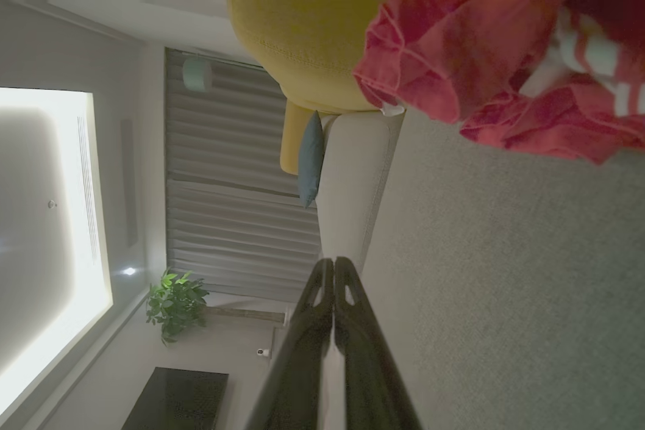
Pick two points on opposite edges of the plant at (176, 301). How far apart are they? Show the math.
Physical size ~ 73.6 cm
Edges: (172, 342), (179, 278)
Size in pixels = sqrt((179 - 172)**2 + (342 - 278)**2) = 64 px
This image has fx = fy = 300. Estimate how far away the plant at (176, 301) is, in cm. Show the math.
Depth = focal length * physical size / size in pixels = 300 * 73.6 / 64 = 345.0 cm
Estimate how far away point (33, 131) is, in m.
2.060
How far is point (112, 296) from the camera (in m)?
3.376
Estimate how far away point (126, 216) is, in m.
3.411
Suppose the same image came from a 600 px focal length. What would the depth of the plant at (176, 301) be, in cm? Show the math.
Depth = focal length * physical size / size in pixels = 600 * 73.6 / 64 = 690.0 cm
